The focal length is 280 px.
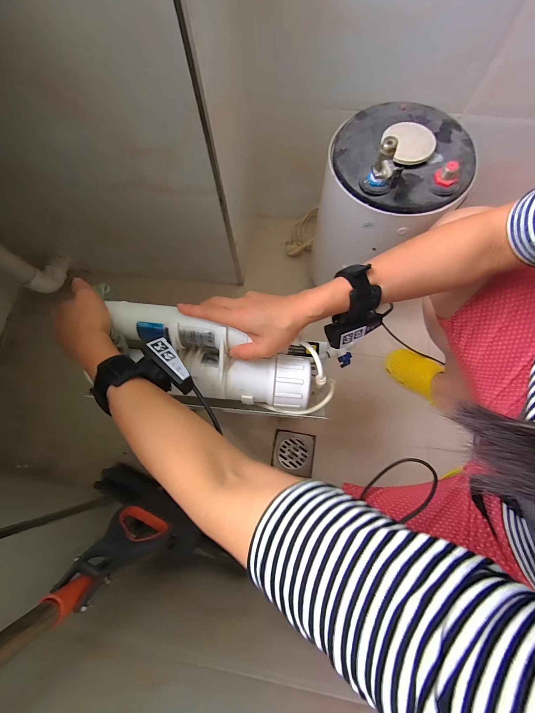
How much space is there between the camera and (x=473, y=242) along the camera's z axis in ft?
0.945

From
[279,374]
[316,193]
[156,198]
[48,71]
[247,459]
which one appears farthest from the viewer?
[316,193]

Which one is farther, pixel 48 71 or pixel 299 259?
pixel 299 259

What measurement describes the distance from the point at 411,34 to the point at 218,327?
0.670 meters

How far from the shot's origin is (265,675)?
1.049 feet

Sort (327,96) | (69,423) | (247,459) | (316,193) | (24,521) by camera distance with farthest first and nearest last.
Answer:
(316,193) → (69,423) → (327,96) → (24,521) → (247,459)

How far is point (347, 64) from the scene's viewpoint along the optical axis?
1.941 feet

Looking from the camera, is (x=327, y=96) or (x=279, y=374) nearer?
(x=279, y=374)

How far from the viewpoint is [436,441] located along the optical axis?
0.661 meters

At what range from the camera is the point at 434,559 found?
0.406ft

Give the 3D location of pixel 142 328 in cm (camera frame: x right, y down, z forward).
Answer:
(-15.8, -3.4, 35.4)

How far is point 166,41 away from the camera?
34.5cm

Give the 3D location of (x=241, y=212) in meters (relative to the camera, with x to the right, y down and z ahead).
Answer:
(-0.081, -0.446, 0.899)

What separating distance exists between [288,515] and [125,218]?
69.8cm

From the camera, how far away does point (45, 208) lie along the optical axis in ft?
2.106

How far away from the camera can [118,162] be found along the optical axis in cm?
49.5

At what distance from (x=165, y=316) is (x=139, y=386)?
0.391ft

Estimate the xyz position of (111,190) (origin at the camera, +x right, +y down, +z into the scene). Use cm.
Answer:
(-30.2, -32.0, 55.6)

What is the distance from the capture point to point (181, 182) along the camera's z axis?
52.5cm

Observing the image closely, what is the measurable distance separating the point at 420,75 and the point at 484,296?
526 millimetres

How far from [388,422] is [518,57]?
0.717 metres

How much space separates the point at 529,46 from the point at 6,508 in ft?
3.890

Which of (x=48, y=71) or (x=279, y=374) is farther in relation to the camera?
(x=48, y=71)
